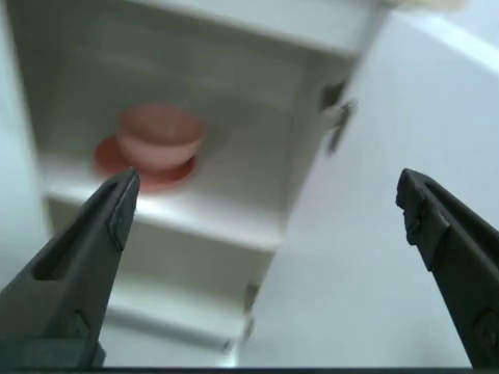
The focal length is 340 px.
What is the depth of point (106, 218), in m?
0.10
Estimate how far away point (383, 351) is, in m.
0.21
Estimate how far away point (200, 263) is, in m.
0.74
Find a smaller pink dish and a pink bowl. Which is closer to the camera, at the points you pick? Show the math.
Smaller pink dish: pixel (159, 181), depth ≈ 52.5 cm
Pink bowl: pixel (161, 131), depth ≈ 59.2 cm
Comparison: 52.5 < 59.2
Closer: smaller pink dish
